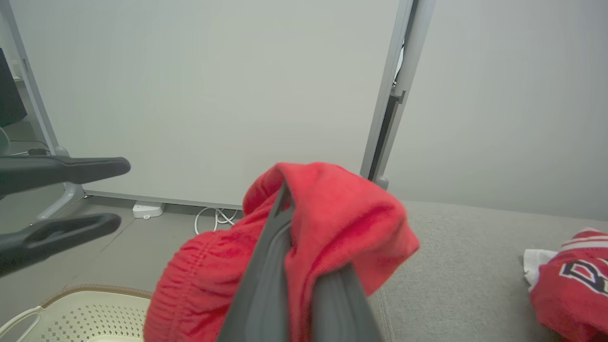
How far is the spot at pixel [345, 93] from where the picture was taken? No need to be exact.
About 60 centimeters from the camera.

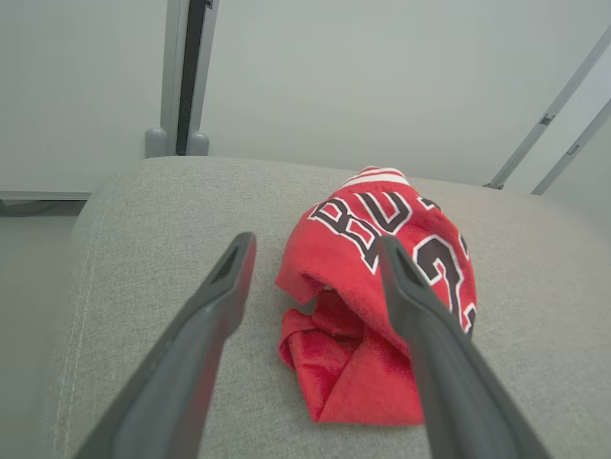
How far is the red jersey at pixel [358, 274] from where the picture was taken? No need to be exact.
About 17 centimeters from the camera.

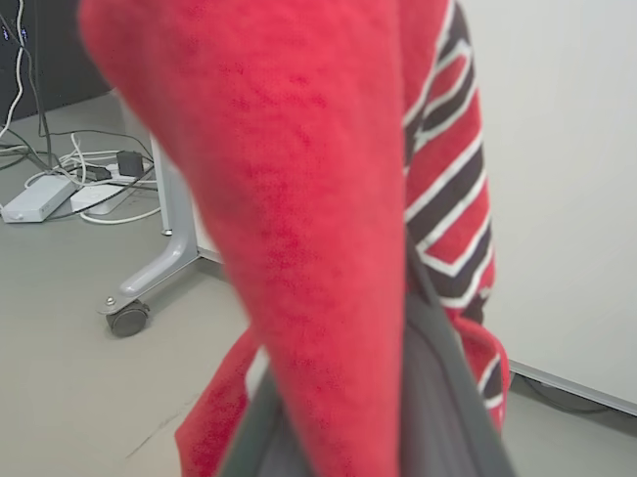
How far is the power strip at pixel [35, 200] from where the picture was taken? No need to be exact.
About 120 centimeters from the camera.

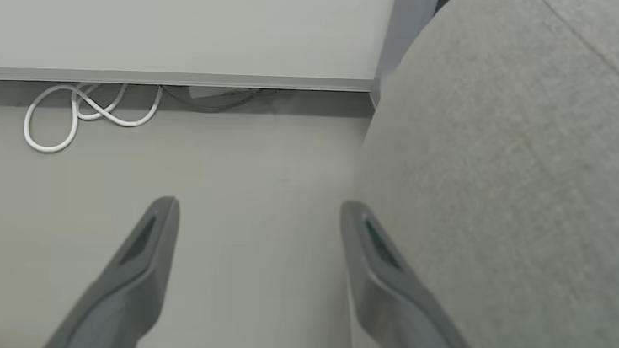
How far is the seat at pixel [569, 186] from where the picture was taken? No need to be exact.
About 12 centimeters from the camera.

